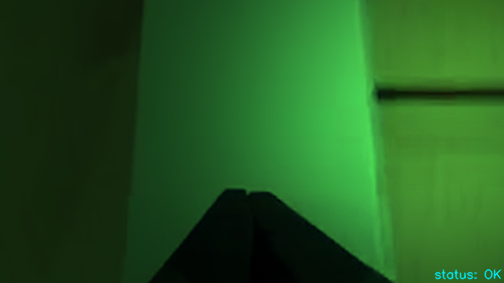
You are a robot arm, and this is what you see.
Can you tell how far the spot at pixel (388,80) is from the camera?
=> The camera is separated from the spot at pixel (388,80) by 17.8 cm.
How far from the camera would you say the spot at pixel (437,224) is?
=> The picture puts the spot at pixel (437,224) at a depth of 16.1 cm.
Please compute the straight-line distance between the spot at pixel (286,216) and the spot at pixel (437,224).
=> Measured in 3D, the distance from the spot at pixel (286,216) to the spot at pixel (437,224) is 7.9 cm.
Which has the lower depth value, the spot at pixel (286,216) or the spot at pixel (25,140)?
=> Checking the spot at pixel (286,216) against the spot at pixel (25,140), the one with less depth is the spot at pixel (286,216).
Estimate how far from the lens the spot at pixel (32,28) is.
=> The range from the camera to the spot at pixel (32,28) is 22.5 cm.
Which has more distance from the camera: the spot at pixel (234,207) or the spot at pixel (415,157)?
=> Of the two, the spot at pixel (415,157) and the spot at pixel (234,207), the farther is the spot at pixel (415,157).
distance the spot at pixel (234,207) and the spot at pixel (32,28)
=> Measured in 3D, the distance from the spot at pixel (234,207) to the spot at pixel (32,28) is 16.0 cm.
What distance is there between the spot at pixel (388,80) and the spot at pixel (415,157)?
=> Between the spot at pixel (388,80) and the spot at pixel (415,157), the distance is 2.4 cm.
